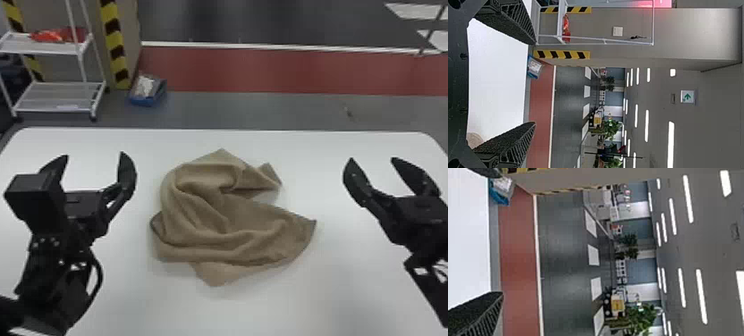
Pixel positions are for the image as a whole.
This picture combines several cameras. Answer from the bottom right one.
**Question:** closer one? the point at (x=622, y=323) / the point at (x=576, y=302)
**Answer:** The point at (x=576, y=302), I think.

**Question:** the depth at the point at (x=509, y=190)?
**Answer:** It's about 2.10 m away.

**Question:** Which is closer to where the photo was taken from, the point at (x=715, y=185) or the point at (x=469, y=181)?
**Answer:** The point at (x=469, y=181) is closer to the camera.

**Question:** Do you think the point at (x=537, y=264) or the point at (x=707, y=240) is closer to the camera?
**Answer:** It's the point at (x=537, y=264).

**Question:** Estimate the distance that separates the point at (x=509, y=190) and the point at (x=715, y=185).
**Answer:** 3.64 m or so.

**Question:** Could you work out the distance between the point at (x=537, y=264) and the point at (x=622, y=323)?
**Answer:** It comes to 5.93 m.

